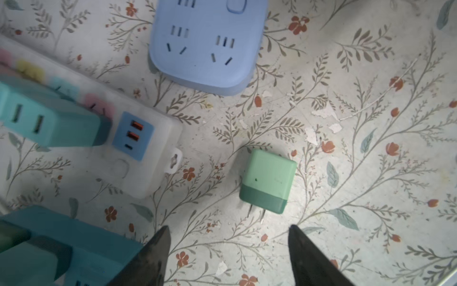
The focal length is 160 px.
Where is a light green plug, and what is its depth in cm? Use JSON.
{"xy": [268, 180], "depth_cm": 13.9}
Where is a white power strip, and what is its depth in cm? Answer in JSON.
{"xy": [138, 148], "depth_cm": 14.8}
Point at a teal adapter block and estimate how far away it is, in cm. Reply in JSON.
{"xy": [62, 247], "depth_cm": 15.3}
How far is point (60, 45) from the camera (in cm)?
19.0
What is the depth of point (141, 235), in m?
0.182
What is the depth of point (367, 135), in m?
0.153
